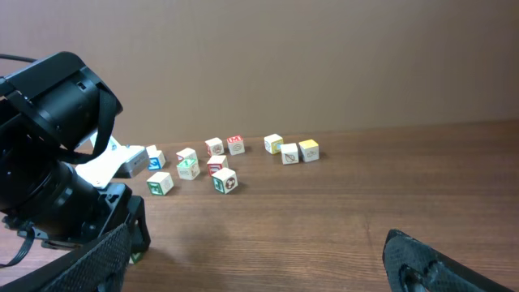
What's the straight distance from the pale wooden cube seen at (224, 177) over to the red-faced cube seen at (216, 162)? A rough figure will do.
Best guess: 6 centimetres.
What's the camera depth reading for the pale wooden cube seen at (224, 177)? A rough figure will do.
It's 44 centimetres away.
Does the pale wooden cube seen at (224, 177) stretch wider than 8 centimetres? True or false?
False.
